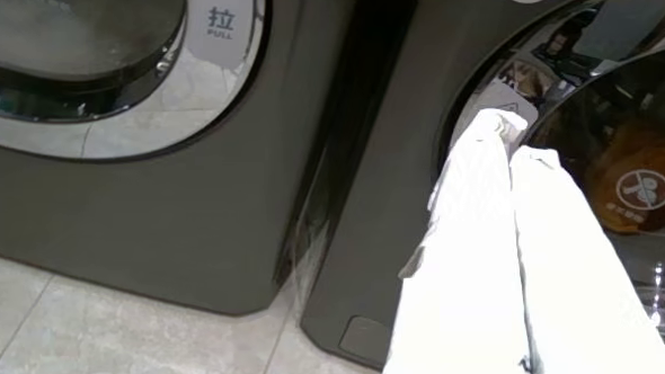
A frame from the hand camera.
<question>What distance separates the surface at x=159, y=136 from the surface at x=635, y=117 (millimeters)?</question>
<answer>522</answer>
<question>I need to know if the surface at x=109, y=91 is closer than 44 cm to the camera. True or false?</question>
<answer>False.</answer>
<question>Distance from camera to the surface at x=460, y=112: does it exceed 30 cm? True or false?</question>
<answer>True.</answer>
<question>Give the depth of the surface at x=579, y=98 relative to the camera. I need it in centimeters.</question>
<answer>66.5</answer>
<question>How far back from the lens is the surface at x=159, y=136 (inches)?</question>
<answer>34.5</answer>
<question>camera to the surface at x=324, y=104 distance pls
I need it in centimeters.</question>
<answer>83.2</answer>
